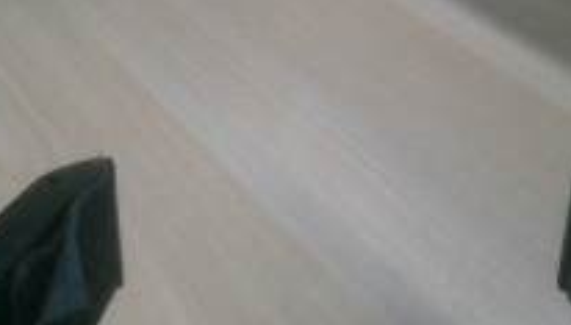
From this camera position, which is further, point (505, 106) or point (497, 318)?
point (505, 106)

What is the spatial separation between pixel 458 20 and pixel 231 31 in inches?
3.00

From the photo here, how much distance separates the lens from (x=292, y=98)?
0.189m

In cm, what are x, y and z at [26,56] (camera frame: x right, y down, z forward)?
(-9.5, -3.9, 22.0)

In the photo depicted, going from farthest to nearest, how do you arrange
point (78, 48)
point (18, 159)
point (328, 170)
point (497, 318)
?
point (78, 48) > point (18, 159) > point (328, 170) > point (497, 318)

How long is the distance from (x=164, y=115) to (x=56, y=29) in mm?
66

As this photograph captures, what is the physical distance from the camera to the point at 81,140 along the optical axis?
0.195 metres

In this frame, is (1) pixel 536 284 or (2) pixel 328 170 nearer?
(1) pixel 536 284

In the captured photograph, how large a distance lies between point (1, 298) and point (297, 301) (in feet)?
0.329

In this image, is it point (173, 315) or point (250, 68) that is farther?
point (250, 68)

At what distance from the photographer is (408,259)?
0.156 m

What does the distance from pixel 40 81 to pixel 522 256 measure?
166 mm

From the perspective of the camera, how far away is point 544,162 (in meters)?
0.164

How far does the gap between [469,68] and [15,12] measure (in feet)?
0.565

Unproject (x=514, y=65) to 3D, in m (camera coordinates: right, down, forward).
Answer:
(0.069, -0.029, 0.182)

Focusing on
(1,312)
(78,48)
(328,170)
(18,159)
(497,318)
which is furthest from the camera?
(78,48)

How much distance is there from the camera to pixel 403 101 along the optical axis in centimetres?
18.2

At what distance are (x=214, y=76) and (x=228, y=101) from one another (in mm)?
12

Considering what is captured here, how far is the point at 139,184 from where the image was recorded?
0.599 feet

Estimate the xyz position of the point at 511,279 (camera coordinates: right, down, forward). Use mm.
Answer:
(56, 29, 149)

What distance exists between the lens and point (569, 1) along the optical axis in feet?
0.627

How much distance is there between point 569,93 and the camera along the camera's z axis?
0.569 ft

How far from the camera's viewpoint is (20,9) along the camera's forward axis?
0.234 m
